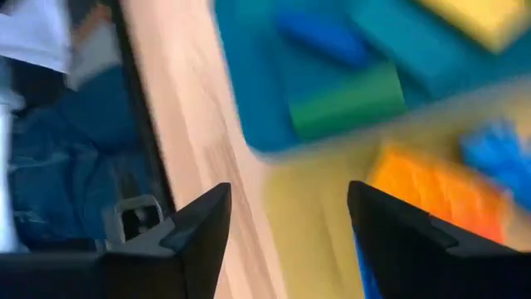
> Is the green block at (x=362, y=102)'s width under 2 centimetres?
nope
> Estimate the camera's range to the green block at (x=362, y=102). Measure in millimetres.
178 millimetres
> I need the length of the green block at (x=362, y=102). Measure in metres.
0.074 metres
